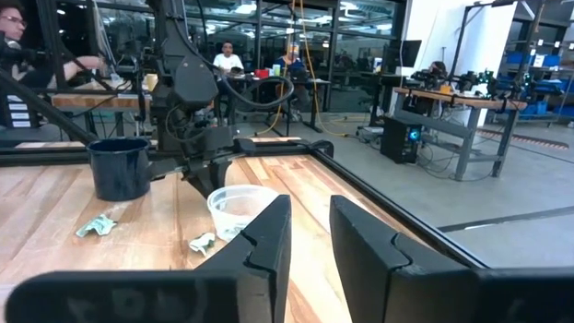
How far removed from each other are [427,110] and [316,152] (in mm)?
2954

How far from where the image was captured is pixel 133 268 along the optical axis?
1.175 ft

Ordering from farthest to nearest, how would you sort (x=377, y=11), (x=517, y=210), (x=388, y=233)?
(x=377, y=11)
(x=517, y=210)
(x=388, y=233)

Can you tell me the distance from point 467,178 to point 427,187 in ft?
1.996

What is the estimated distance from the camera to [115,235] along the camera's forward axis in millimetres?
416

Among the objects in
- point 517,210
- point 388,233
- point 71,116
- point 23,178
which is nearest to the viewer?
point 388,233

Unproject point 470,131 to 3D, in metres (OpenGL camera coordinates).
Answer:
(1.720, 0.282, -2.805)

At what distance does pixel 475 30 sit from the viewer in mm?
3858

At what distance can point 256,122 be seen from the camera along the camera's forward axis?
3.968 meters

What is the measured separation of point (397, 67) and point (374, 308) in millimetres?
3882

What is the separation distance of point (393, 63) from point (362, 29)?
131.5 centimetres

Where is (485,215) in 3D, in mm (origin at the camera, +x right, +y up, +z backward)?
(1518, -413, -2290)

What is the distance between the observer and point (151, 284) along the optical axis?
0.118ft

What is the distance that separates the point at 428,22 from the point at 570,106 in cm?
295.7

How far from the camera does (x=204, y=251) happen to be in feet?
1.283

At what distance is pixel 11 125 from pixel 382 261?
191.0 centimetres

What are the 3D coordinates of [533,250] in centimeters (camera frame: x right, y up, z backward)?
(157.4, -56.7, -190.2)

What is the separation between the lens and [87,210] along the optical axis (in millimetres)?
470

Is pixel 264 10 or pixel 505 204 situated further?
pixel 264 10

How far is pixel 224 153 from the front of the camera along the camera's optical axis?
0.489 metres

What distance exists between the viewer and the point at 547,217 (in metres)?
2.351

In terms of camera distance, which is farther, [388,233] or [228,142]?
[228,142]

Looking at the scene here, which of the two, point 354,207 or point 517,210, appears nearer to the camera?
point 354,207
